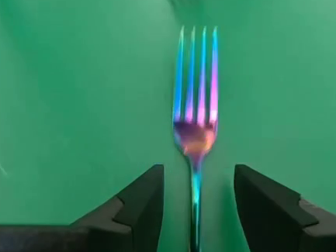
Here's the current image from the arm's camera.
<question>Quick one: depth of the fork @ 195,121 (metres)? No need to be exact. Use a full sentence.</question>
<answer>Along the camera's viewing axis, the fork @ 195,121 is 0.12 m out.</answer>
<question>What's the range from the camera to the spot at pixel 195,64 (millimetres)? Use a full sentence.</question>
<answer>In camera coordinates, the spot at pixel 195,64 has a depth of 140 mm.</answer>
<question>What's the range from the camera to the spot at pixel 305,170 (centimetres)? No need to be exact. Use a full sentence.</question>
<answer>Seen from the camera, the spot at pixel 305,170 lies at a depth of 12 cm.</answer>
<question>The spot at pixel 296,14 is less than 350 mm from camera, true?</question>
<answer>Yes.</answer>
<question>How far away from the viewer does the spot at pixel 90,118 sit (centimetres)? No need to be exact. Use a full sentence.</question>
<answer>The spot at pixel 90,118 lies at roughly 13 cm from the camera.</answer>
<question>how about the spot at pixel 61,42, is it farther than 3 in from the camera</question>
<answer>Yes.</answer>
